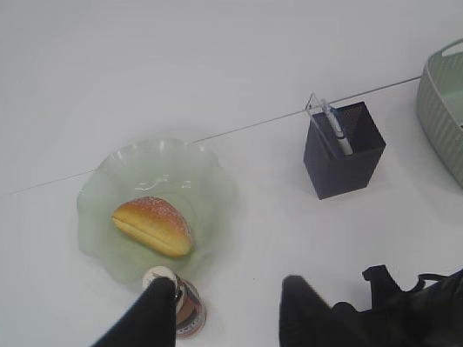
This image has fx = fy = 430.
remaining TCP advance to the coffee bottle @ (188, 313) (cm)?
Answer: 28.3 centimetres
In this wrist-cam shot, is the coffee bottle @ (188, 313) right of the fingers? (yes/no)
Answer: no
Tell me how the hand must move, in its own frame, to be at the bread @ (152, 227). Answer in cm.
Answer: left: 9.0 centimetres, then down: 16.3 centimetres, then forward: 39.5 centimetres
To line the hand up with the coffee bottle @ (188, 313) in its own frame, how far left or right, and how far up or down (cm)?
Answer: left: 3.7 centimetres, then down: 21.2 centimetres
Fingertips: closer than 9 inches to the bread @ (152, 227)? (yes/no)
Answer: no
